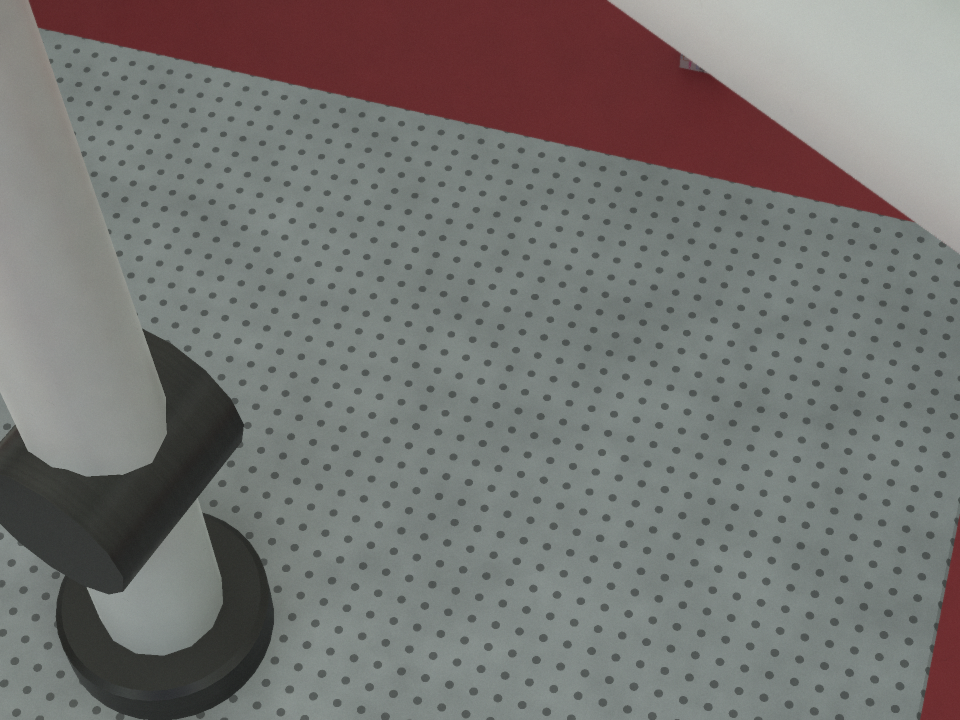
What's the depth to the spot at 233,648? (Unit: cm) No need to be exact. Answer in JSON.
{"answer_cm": 104}

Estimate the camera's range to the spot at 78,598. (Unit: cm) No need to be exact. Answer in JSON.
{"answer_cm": 105}

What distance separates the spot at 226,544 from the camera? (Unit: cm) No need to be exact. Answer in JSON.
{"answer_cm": 107}

